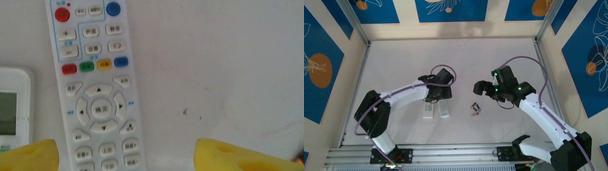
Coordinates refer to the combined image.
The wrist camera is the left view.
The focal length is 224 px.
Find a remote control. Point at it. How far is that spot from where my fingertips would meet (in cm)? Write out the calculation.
Where the fingertips would meet: at (126, 149), depth ≈ 9.4 cm
Remote control: at (96, 101), depth ≈ 13.5 cm
Forward = object depth - fingertip depth = 13.5 - 9.4 = 4.1 cm
Right of the fingertips ≈ -1.7 cm
Down from the fingertips ≈ -1.4 cm
Total distance = sqrt(forward^2 + right^2 + down^2) = sqrt(4.1^2 + (-1.7)^2 + (-1.4)^2) = 4.7 cm
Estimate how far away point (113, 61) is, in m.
0.137
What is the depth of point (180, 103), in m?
0.163
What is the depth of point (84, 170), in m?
0.136
